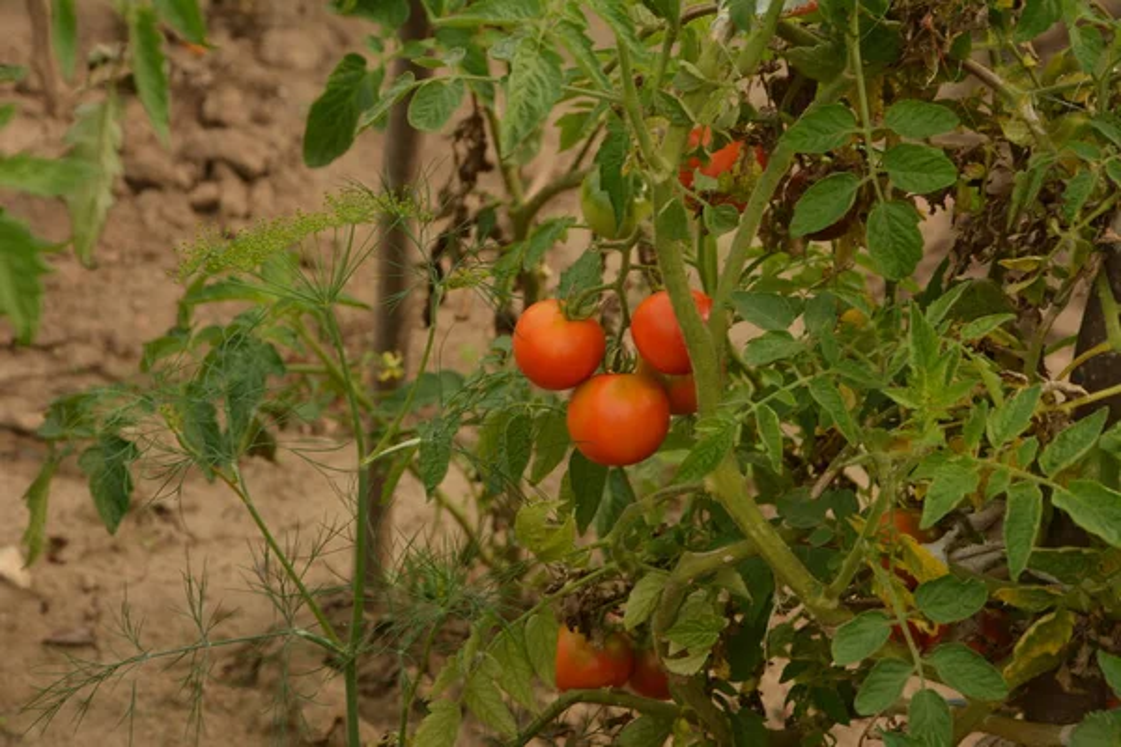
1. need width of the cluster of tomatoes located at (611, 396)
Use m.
0.13 m
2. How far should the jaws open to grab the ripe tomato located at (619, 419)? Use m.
0.07 m
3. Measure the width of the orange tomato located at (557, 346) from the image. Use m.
0.06 m
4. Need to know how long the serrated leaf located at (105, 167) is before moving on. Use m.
0.10 m
